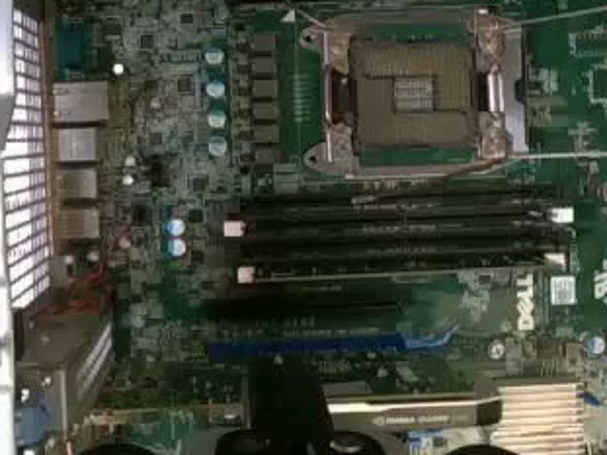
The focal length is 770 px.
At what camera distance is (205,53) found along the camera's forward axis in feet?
1.124

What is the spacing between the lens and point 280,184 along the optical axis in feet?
1.176

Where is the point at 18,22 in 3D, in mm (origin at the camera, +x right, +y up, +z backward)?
(-88, 63, -225)

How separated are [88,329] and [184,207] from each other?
0.076m

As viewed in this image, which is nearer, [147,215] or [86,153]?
[86,153]

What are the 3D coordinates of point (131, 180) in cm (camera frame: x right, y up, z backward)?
(-7.8, 2.1, -34.3)

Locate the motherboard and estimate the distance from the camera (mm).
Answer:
[420, 182], 364 mm

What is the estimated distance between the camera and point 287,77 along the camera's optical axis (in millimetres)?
354

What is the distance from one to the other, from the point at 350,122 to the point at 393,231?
0.054m

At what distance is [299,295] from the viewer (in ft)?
1.187

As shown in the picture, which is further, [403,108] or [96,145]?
[403,108]

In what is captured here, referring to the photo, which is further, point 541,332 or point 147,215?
point 541,332

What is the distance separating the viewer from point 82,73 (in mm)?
339

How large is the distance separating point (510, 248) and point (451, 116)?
0.066 m

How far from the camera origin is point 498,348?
37.9 centimetres

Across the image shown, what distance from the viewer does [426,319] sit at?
0.374m

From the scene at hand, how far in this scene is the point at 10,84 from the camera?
211mm

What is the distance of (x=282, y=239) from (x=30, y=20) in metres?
0.150
